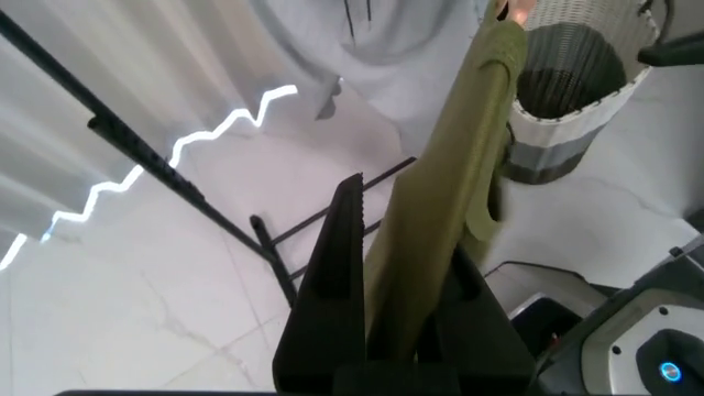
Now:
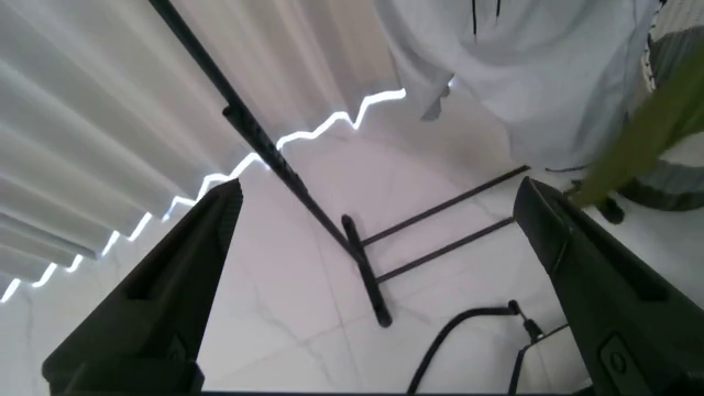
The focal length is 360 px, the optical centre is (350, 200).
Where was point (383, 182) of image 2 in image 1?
[289, 178]
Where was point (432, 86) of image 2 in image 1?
[321, 85]
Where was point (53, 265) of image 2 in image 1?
out of view
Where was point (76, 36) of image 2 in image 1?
out of view
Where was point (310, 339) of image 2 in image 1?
[228, 346]
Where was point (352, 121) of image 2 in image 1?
[253, 118]
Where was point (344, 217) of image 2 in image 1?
[253, 217]
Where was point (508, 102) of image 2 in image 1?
[390, 100]
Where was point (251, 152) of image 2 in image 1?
hidden
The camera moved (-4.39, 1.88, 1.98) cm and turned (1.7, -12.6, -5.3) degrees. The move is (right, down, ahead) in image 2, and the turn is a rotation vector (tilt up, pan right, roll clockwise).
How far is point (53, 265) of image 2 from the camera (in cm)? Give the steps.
Match in image 1: out of view, so can't triangulate
Estimated depth ≈ 161.7 cm
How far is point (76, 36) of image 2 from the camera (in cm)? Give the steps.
Match in image 1: out of view, so can't triangulate
Estimated depth ≈ 99.6 cm
